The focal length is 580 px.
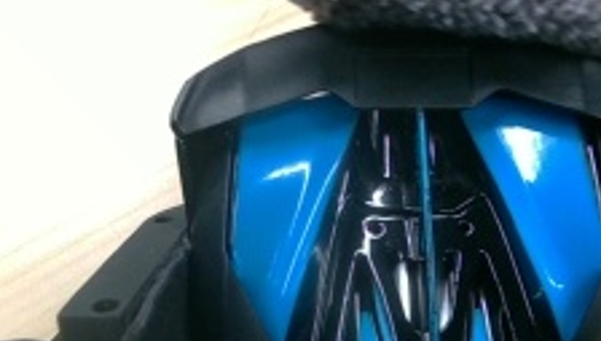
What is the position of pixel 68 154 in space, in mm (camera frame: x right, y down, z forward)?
(-87, -6, 229)

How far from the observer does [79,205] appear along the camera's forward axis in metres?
0.212

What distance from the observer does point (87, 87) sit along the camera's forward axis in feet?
0.841

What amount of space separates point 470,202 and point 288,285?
0.090 feet

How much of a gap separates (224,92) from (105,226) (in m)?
0.138

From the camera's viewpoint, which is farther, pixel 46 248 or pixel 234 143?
pixel 46 248

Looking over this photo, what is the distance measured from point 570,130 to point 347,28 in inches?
1.39

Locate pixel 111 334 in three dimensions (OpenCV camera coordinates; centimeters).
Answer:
(-2.0, 1.7, 6.3)

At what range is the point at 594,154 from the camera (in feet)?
0.256

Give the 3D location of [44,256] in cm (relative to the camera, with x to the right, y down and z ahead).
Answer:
(-8.3, 2.8, 19.6)

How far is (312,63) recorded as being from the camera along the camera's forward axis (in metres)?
0.084

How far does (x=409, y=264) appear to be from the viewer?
0.254 feet

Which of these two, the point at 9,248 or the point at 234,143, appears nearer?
the point at 234,143

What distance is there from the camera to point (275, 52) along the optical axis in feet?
0.279

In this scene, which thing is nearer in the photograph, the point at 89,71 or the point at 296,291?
the point at 296,291

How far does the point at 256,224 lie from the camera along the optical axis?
79 millimetres

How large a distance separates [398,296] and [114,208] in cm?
15.6

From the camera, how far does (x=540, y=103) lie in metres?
0.080

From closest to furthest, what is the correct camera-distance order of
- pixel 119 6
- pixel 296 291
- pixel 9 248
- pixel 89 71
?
1. pixel 296 291
2. pixel 9 248
3. pixel 89 71
4. pixel 119 6

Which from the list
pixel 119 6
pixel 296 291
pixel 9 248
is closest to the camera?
pixel 296 291

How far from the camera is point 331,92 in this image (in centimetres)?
8.2

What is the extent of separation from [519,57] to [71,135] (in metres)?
0.195

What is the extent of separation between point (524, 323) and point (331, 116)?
0.127 feet
